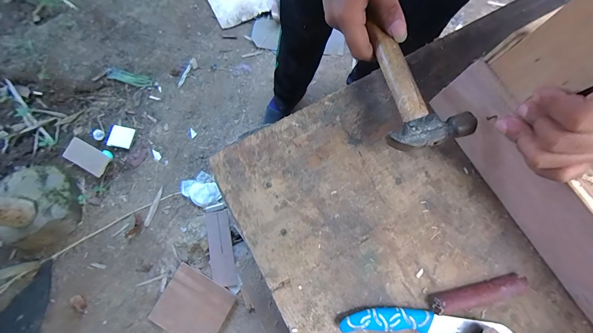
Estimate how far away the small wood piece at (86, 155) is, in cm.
112.3
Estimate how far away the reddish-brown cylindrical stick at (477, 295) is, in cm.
29.6
